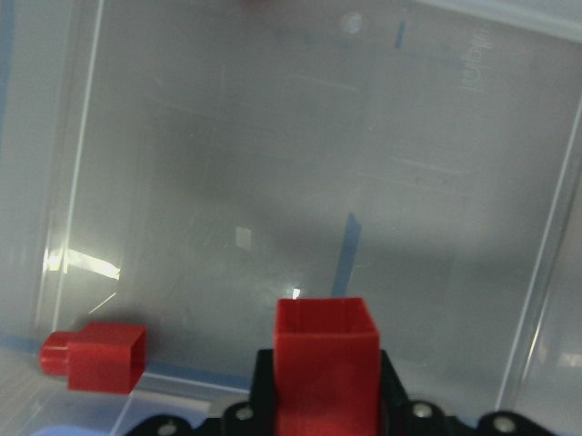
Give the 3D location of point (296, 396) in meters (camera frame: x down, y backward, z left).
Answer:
(0.056, -0.132, -0.001)

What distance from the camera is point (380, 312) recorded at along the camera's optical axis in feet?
0.925

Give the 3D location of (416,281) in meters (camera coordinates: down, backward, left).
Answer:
(0.042, -0.280, -0.081)

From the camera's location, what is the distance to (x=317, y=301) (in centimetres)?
15.2

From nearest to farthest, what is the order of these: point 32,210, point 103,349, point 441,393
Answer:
point 103,349, point 32,210, point 441,393

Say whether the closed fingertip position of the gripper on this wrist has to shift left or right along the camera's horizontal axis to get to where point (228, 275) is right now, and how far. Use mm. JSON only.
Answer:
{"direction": "left", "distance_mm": 55}

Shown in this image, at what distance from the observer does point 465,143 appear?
0.885 feet

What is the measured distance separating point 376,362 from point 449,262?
0.168 metres

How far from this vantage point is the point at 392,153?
0.882 feet

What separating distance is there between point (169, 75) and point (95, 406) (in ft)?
0.702

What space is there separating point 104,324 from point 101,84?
0.492 ft

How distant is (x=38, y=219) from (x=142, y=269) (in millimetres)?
72

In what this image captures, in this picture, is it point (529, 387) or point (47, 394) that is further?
point (529, 387)

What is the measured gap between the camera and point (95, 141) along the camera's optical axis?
0.262 meters

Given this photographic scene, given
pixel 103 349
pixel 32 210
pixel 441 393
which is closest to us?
pixel 103 349

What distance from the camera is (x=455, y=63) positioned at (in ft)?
0.863

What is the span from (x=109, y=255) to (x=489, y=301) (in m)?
0.253

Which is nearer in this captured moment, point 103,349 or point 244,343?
point 103,349

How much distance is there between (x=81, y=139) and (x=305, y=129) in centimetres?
13.9

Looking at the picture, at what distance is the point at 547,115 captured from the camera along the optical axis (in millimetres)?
269

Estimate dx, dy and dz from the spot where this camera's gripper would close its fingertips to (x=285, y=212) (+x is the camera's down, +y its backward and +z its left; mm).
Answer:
(-62, -111, 18)

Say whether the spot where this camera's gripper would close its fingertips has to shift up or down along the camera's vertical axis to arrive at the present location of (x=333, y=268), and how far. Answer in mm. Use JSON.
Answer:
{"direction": "up", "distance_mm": 25}

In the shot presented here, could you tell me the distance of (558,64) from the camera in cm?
26.5

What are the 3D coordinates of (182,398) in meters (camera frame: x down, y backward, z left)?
(0.122, -0.283, 0.076)

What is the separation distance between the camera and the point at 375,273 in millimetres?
278

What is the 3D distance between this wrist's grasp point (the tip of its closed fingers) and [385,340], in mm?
136

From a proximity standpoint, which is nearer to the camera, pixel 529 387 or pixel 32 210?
pixel 32 210
